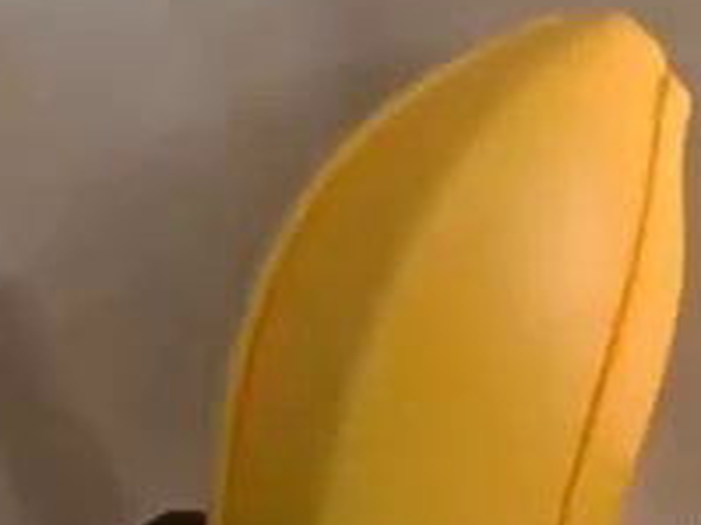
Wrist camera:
What's the depth to pixel (1, 466)?
About 12 cm.
I need to know which is nearer the camera, pixel (597, 375) or pixel (688, 473).
The closer one is pixel (597, 375).
Depth of pixel (656, 107) from the viewer?
The camera is 9 cm from pixel (656, 107).
What's the camera depth reading for pixel (110, 170)?
Depth: 12 cm.
Please give distance of pixel (1, 466) from pixel (656, 107).
About 8 cm apart.
Could you estimate how far pixel (579, 438) is from the camera?
I'd estimate 9 cm.
In this picture, how far from the camera is pixel (343, 156)?
Estimated at 10 cm.
